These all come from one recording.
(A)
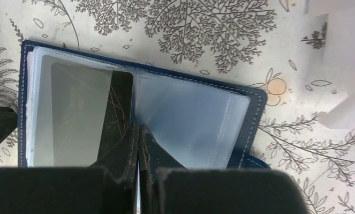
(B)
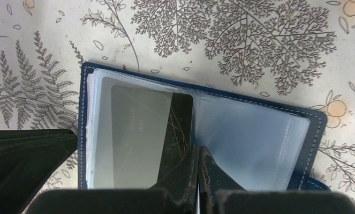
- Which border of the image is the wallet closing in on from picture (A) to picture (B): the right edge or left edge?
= right edge
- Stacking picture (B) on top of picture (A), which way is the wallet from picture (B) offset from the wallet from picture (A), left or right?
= right
